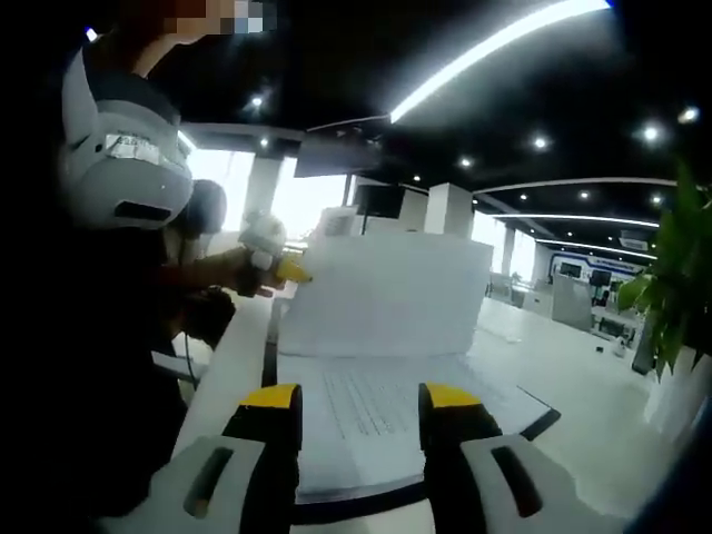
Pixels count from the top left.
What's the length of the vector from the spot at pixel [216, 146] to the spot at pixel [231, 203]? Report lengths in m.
About 1.359 metres

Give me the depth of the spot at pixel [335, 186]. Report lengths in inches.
About 181.3 inches

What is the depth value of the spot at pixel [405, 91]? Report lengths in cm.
About 214.2 centimetres

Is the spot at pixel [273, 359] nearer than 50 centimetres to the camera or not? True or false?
True

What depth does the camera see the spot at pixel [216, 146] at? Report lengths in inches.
About 143.4 inches

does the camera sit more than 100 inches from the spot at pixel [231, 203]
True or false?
True

